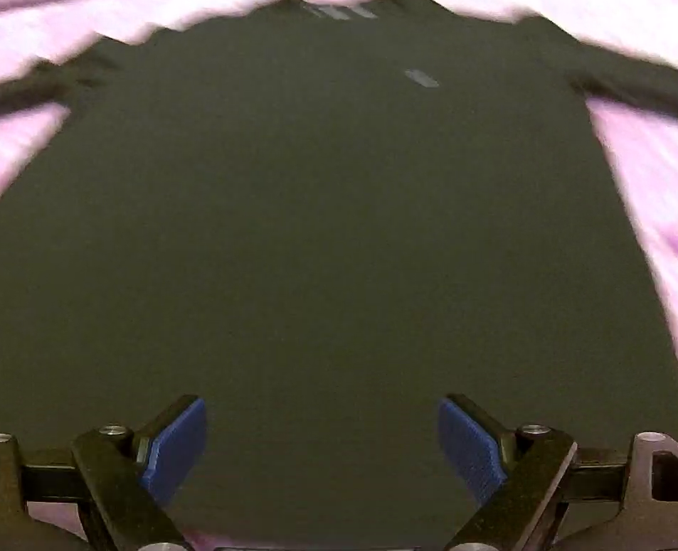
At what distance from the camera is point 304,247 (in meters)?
0.32

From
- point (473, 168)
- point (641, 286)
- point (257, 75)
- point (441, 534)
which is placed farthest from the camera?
point (257, 75)

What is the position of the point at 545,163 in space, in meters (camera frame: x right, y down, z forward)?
(0.151, -0.081, 0.361)

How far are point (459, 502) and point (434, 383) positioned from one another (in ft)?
0.20

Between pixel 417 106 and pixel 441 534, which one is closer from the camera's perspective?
pixel 441 534

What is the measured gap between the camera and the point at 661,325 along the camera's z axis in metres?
0.26

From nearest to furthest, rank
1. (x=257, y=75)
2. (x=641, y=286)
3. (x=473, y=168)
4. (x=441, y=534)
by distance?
(x=441, y=534) → (x=641, y=286) → (x=473, y=168) → (x=257, y=75)

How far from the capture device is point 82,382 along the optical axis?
26.4 centimetres

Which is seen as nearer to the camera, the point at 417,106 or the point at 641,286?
the point at 641,286

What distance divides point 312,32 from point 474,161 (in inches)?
11.24

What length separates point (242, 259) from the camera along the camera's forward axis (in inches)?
12.56

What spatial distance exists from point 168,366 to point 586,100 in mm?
413

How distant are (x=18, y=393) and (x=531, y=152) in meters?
0.38

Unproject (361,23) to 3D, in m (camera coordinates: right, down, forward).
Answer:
(0.026, -0.284, 0.551)

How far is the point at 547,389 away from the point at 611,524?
195mm

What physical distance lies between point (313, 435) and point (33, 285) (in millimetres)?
218

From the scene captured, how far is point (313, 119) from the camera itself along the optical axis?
0.42m

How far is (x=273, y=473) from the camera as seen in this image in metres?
0.23

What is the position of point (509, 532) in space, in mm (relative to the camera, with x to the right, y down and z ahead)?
(24, 36, 65)

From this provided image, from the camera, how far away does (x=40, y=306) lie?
0.989 ft

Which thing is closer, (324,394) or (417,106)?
(324,394)

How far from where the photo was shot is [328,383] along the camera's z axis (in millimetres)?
259

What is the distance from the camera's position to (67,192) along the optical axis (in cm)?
38.1
